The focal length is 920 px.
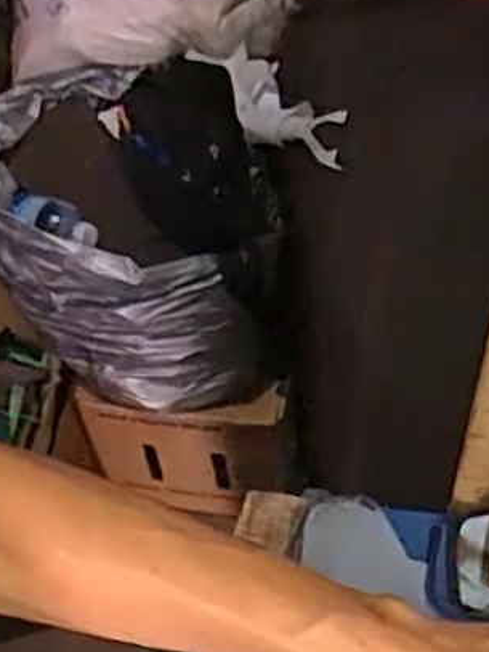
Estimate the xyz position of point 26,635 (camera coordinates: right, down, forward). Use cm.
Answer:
(-37.8, 53.4, 151.5)

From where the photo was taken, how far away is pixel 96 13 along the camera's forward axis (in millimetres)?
1418

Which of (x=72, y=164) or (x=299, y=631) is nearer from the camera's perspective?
(x=299, y=631)

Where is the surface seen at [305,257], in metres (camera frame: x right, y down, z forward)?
(0.087, -0.094, 1.372)

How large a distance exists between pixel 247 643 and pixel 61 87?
1234 millimetres

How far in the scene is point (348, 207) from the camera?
52.29 inches

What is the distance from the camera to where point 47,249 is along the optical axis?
125.1 cm

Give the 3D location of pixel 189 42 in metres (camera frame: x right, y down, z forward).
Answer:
(-0.083, -0.406, 1.423)

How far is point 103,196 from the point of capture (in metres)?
1.376

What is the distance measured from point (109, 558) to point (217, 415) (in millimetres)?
1064

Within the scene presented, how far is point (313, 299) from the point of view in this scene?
139.5 centimetres

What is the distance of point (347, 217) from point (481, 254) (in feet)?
0.631

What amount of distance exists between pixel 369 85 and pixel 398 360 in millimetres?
390

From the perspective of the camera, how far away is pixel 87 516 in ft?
1.256

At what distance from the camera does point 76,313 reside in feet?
4.396

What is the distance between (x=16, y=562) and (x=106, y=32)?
46.92 inches

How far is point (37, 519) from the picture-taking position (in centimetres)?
37.7

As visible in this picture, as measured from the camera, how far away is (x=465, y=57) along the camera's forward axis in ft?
4.395

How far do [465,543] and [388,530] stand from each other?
45 mm
